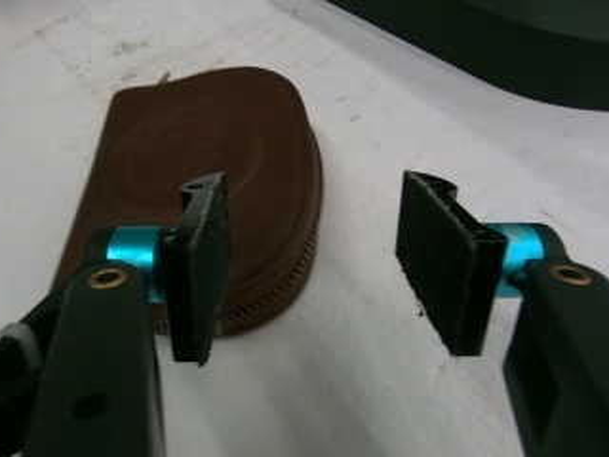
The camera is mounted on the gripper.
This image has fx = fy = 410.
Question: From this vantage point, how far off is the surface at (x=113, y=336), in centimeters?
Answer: 5.9 centimeters

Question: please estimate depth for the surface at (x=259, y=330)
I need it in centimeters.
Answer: 13.2 centimeters

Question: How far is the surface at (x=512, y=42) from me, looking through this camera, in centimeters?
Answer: 17.2 centimeters

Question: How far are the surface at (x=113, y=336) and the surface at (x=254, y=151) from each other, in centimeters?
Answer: 9.2 centimeters

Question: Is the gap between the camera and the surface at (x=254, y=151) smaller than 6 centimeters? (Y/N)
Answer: N

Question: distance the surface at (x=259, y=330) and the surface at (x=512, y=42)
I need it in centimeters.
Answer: 15.2 centimeters

